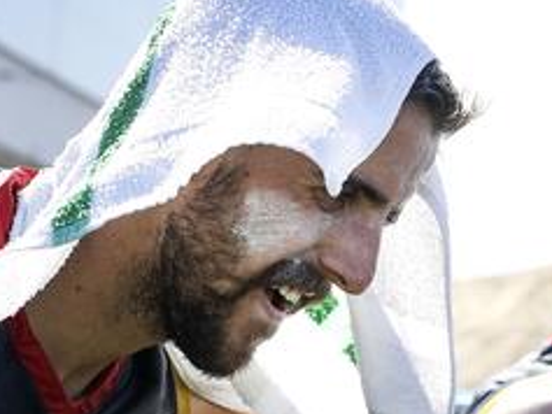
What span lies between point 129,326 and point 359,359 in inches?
21.2

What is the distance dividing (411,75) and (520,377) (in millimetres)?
2028

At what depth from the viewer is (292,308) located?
312 cm

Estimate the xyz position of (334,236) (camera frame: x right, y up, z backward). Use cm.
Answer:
(7, -4, -303)

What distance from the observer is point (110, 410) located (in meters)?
3.31

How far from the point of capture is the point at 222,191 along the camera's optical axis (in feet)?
9.93

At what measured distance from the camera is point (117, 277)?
313 cm

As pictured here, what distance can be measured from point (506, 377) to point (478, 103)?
1844 millimetres

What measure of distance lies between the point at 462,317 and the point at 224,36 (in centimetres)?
2268

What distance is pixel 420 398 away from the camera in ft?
11.7

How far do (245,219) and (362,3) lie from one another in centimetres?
33

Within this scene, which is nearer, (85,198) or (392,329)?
(85,198)

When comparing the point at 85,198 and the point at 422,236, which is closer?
the point at 85,198

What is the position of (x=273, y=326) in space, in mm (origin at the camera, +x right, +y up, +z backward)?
(-3, -156, -3111)

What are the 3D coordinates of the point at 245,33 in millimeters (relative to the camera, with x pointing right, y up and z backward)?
(-39, 220, -3038)

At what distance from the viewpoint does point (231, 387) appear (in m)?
3.54

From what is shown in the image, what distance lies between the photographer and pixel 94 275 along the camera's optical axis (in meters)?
3.13

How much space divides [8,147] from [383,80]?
19365mm

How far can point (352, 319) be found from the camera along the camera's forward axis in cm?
355

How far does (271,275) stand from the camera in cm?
303

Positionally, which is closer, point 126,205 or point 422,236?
point 126,205
